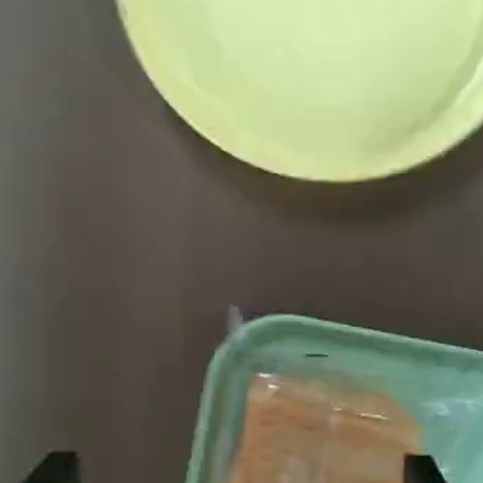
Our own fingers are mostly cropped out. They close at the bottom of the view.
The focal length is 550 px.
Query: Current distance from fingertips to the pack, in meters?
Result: 0.072
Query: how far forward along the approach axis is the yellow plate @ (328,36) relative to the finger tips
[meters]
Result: 0.112
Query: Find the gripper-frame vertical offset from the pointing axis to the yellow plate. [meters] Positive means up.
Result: +0.149
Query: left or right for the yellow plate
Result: right
